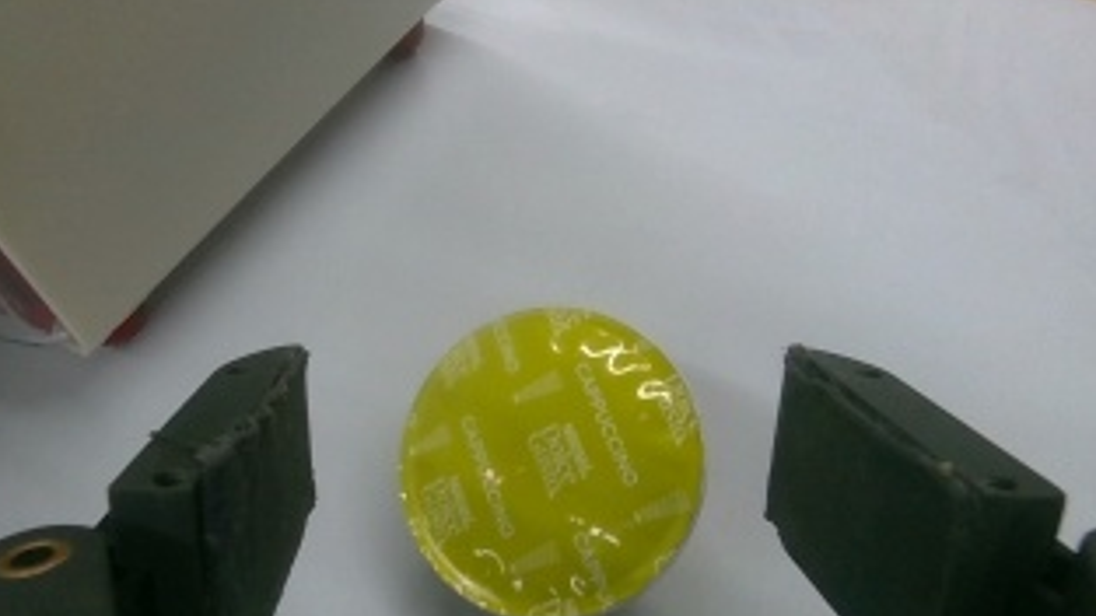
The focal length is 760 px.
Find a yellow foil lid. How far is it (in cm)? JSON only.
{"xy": [551, 449], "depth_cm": 12.6}
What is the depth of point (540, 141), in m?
0.217
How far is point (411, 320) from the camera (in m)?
0.186
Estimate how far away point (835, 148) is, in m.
0.215
